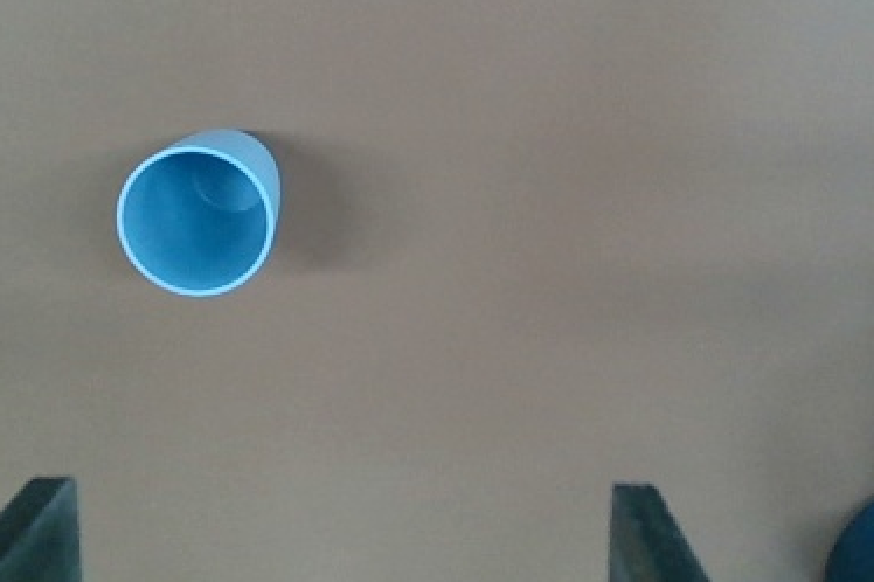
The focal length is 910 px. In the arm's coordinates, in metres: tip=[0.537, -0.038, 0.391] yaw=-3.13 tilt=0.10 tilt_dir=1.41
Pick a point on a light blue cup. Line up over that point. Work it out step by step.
Light blue cup: pixel (202, 206)
Where the gripper would land: (398, 138)
Gap right in the picture ≈ -0.119 m
Gap up in the picture ≈ -0.040 m
Picture right, in the arm's axes = (cos(yaw), sin(yaw)) = (cos(-3.13), sin(-3.13)) = (-1.000, -0.012)
Picture up, in the arm's axes = (-sin(yaw), cos(yaw)) = (0.012, -1.000)
Move = gap right * picture right + gap up * picture up = -0.119 * (-1.000, -0.012) + (-0.040) * (0.012, -1.000) = (0.119, 0.041) m
New position = tip + move = (0.537, -0.038) + (0.119, 0.041) = (0.656, 0.003) m
Length of the move = sqrt(0.119^2 + 0.041^2) = 0.126 m
Lined up before moving (within 0.02 m)? 0.126 >= 0.02, so no
